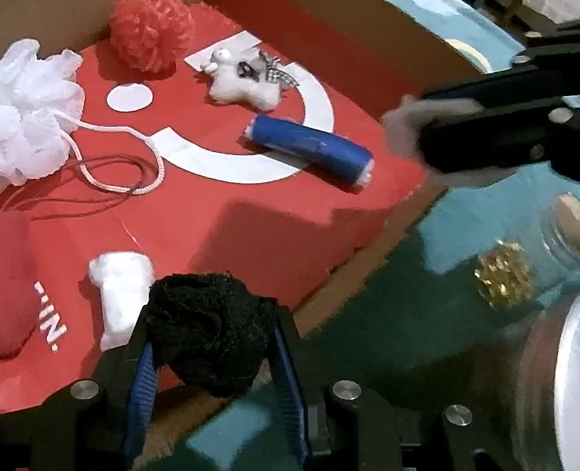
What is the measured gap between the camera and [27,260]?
15.0 cm

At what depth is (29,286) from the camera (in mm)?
145

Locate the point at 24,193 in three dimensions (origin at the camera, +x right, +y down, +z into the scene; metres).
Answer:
(-0.154, -0.024, 0.182)

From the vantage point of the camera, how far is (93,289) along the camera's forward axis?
170 millimetres

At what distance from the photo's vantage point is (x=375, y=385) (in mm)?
183

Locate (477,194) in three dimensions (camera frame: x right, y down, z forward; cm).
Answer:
(14.0, -2.8, 25.6)

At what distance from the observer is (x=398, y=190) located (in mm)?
233

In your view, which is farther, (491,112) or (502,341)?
(502,341)

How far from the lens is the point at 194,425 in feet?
0.395

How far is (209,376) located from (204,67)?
0.711 feet

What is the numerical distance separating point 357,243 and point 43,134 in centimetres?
18.0

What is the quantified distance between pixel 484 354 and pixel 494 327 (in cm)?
2.0

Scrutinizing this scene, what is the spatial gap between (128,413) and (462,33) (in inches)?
18.66

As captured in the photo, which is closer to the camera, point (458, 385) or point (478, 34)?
point (458, 385)

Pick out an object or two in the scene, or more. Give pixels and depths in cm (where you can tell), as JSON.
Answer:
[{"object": "black mesh pouf", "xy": [210, 330]}, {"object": "white mesh pouf", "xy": [10, 111]}, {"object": "blue roll", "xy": [309, 148], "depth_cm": 21.8}, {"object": "red mesh pouf", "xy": [152, 28]}, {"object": "red soft pouch", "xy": [1, 290], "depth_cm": 13.5}, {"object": "small white plush", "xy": [241, 77], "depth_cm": 24.1}]

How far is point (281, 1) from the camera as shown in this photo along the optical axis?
274mm

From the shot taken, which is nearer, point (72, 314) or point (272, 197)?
point (72, 314)

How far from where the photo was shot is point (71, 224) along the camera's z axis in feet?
0.596
